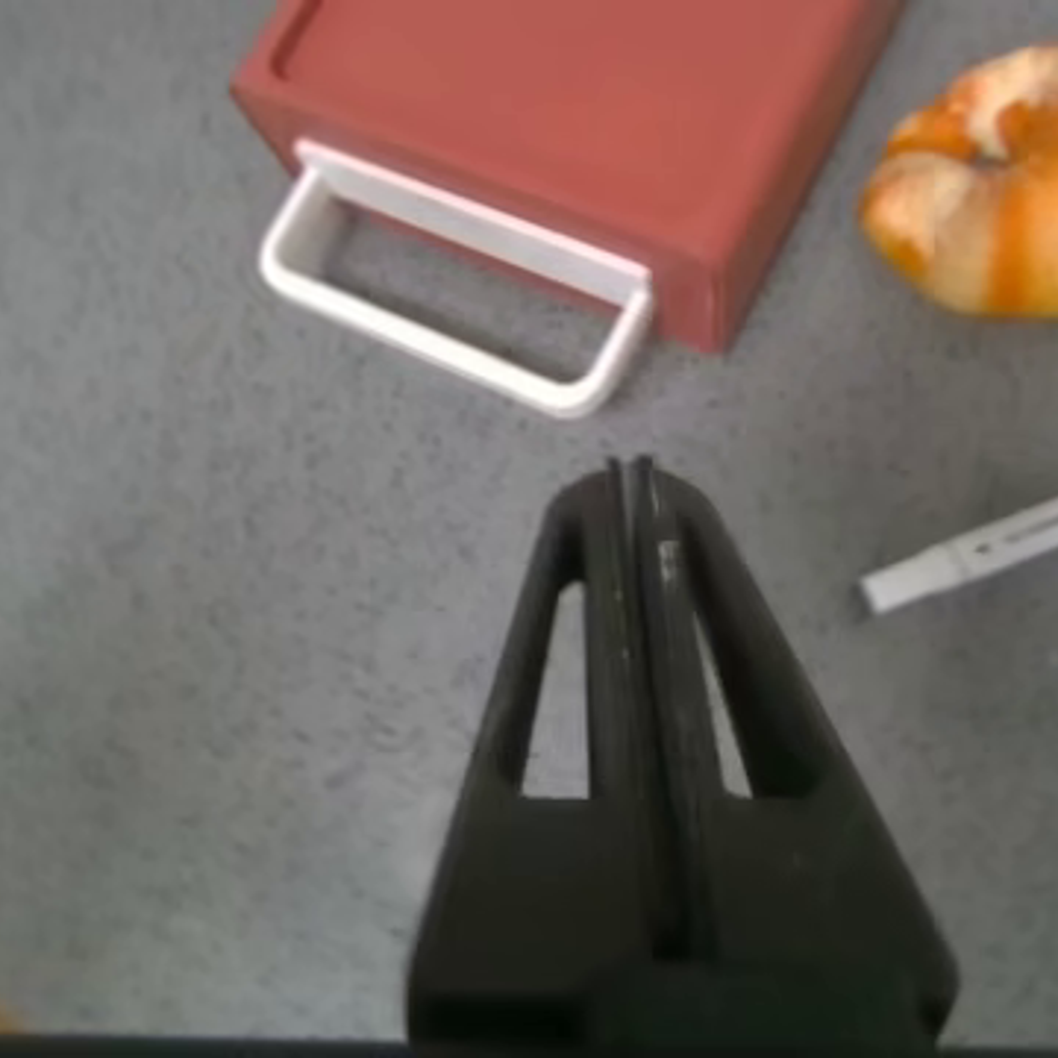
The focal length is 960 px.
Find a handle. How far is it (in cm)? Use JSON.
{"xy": [339, 177], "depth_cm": 36.2}
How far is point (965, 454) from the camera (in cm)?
34.2
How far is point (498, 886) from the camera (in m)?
0.074
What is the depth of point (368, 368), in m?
0.394
